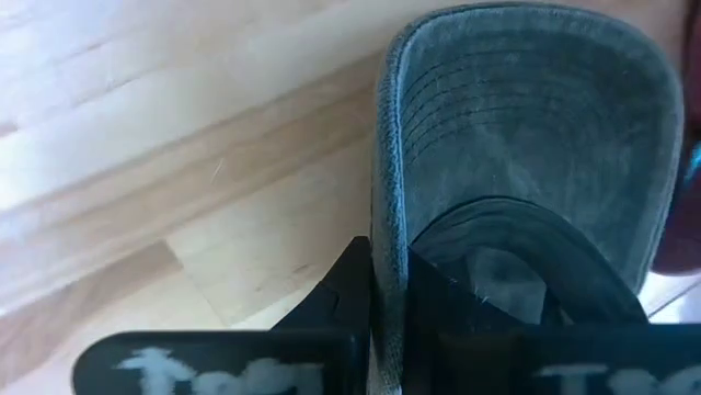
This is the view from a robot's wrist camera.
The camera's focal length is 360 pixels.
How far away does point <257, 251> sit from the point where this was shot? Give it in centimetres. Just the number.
12.4

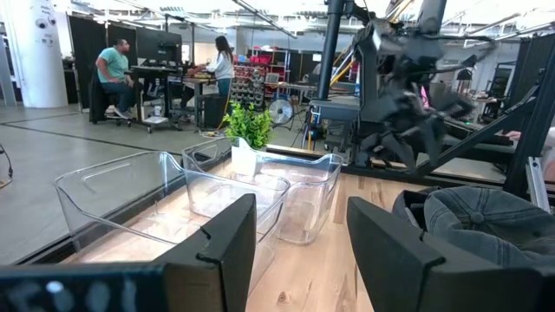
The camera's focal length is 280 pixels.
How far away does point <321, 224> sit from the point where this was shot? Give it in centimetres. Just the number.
41.1

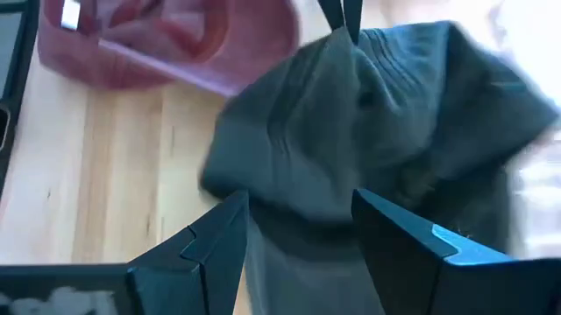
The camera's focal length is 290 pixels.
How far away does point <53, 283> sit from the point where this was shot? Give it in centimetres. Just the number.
3.3

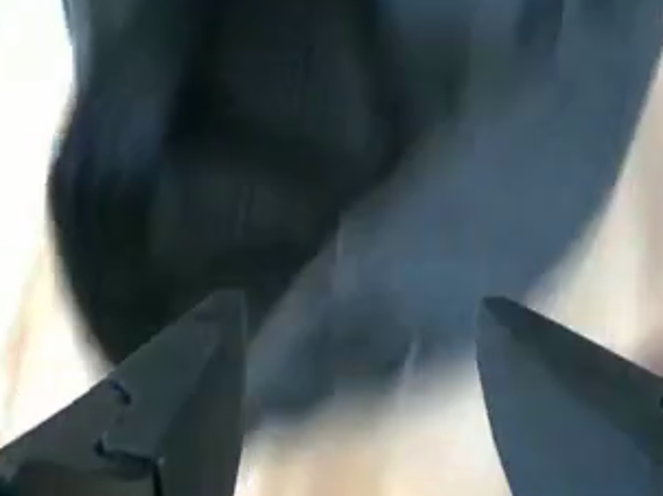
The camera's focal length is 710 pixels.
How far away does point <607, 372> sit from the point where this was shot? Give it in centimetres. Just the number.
8.1

